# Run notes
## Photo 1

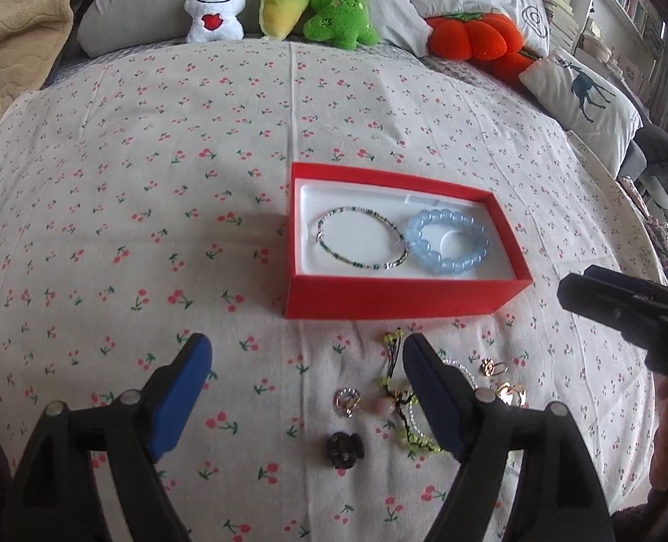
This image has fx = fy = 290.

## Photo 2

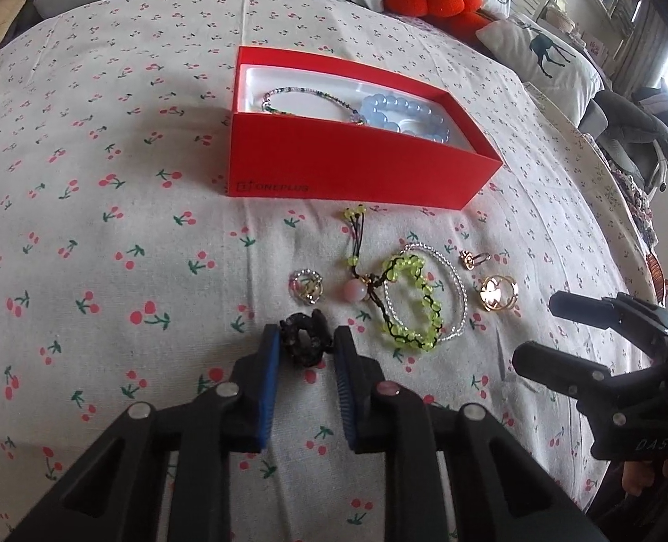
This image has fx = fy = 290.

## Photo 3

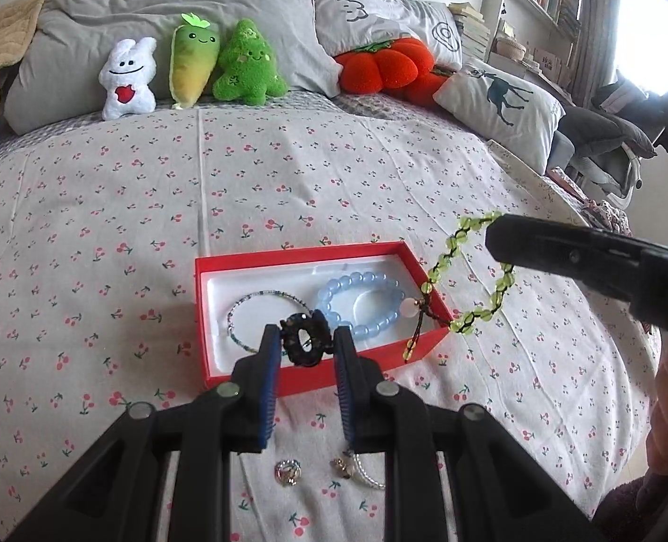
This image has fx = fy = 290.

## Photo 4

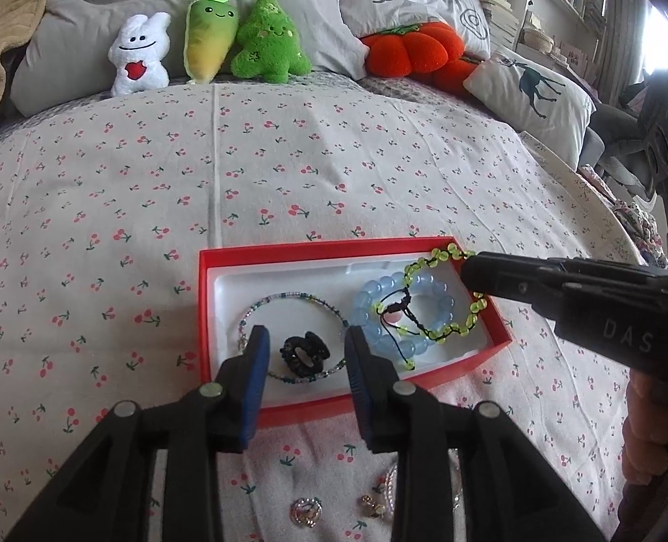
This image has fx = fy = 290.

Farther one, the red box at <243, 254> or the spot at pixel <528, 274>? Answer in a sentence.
Looking at the red box at <243, 254> and the spot at pixel <528, 274>, the one further back is the red box at <243, 254>.
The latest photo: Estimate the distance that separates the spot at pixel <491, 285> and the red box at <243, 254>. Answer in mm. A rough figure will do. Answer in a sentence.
The distance separating the spot at pixel <491, 285> and the red box at <243, 254> is roughly 133 mm.
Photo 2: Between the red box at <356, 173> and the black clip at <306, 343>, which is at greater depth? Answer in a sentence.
Comparing how far the red box at <356, 173> and the black clip at <306, 343> are from the camera, the farther is the red box.
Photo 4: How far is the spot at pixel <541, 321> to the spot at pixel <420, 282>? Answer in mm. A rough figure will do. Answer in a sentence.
The segment joining the spot at pixel <541, 321> and the spot at pixel <420, 282> has a length of 173 mm.
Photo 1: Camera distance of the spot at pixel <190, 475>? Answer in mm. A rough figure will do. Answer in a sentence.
The camera is separated from the spot at pixel <190, 475> by 121 mm.
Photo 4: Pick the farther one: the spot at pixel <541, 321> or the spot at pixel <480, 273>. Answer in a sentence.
When the spot at pixel <541, 321> and the spot at pixel <480, 273> are compared by camera distance, the farther is the spot at pixel <541, 321>.
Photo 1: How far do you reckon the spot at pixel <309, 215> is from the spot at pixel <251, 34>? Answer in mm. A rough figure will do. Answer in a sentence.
The distance from the spot at pixel <309, 215> to the spot at pixel <251, 34> is 510 mm.
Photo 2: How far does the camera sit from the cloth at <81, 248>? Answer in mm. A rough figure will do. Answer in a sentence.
The cloth at <81, 248> is at a depth of 104 mm.
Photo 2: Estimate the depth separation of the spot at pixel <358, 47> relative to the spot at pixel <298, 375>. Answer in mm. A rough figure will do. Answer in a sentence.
The spot at pixel <358, 47> is more remote from the camera than the spot at pixel <298, 375> by 173 mm.
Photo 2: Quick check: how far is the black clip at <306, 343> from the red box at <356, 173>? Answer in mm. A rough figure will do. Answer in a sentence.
The segment joining the black clip at <306, 343> and the red box at <356, 173> has a length of 97 mm.
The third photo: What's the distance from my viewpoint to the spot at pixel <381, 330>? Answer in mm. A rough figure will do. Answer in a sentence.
Judging by eye, the spot at pixel <381, 330> is 212 mm from the camera.
